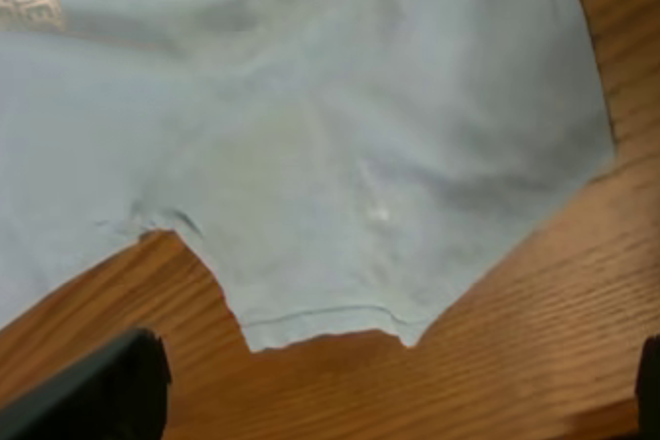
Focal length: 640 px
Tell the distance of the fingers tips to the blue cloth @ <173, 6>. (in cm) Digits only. 20.8
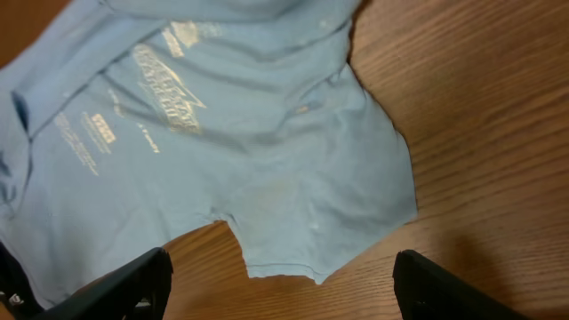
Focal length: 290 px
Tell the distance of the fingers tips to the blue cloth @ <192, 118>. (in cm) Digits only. 26.1
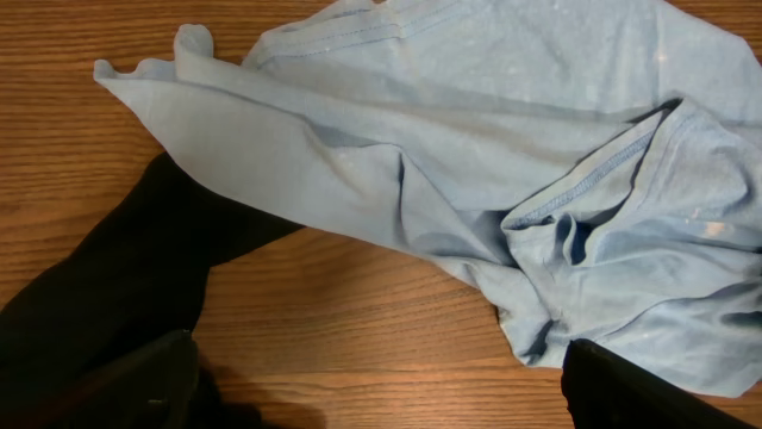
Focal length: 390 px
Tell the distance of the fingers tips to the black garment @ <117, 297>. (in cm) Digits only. 20.9
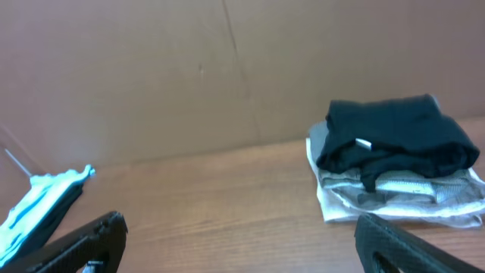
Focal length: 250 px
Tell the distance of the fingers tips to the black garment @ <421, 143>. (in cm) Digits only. 39.2
